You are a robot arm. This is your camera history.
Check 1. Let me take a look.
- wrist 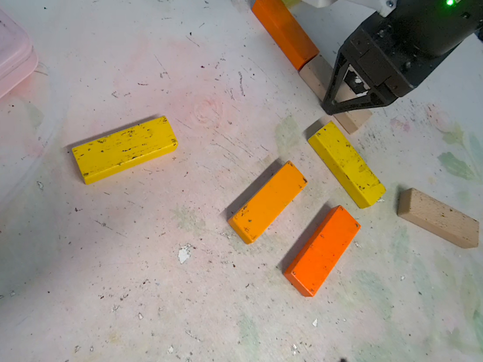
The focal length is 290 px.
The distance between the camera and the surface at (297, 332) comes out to 10.7 in.
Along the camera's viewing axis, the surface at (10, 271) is 7.7 in out.
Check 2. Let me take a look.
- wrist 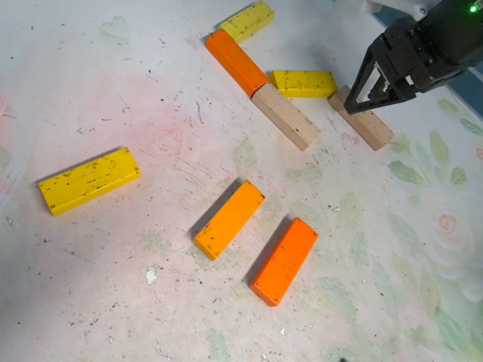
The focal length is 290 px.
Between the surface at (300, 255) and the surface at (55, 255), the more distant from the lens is the surface at (300, 255).
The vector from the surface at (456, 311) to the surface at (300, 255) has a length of 8.1 in.
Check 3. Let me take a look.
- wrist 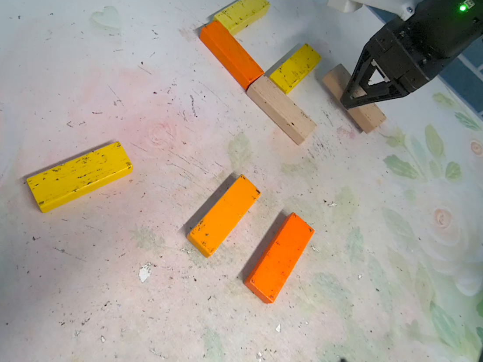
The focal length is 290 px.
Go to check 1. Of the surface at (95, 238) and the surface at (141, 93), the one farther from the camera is the surface at (141, 93).
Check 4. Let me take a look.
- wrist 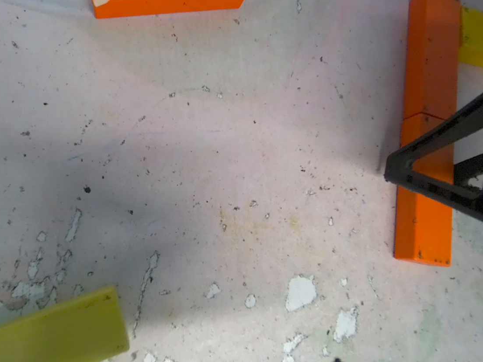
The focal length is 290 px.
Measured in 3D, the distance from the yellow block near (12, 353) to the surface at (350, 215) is 7.7 in.
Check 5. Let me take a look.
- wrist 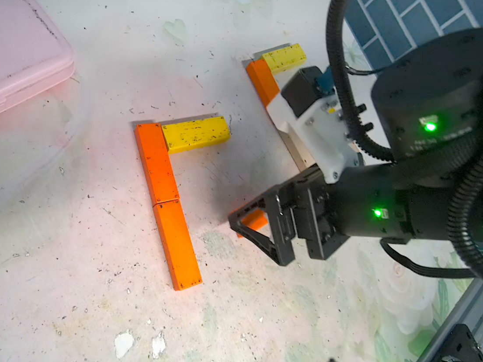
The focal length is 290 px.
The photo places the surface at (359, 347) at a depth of 16.4 in.
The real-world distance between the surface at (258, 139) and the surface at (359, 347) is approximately 11.6 in.
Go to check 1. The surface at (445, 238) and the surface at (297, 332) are 8.1 in apart.
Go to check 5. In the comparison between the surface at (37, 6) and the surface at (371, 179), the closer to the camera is the surface at (371, 179).
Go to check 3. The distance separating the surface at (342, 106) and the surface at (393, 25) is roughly 4.6 in.
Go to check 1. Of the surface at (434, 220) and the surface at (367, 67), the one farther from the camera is the surface at (434, 220).
